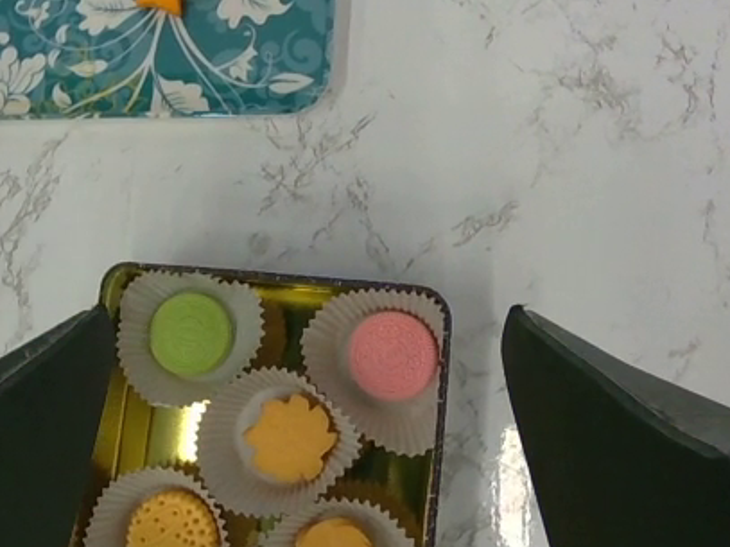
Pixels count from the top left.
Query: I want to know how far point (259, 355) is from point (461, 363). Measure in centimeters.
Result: roughly 10.4 cm
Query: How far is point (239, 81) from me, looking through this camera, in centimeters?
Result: roughly 39.9 cm
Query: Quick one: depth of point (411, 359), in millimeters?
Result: roughly 354 mm
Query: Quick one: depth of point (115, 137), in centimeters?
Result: roughly 40.7 cm
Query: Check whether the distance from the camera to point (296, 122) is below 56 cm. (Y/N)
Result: Y
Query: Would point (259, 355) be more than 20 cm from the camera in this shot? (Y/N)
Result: Y
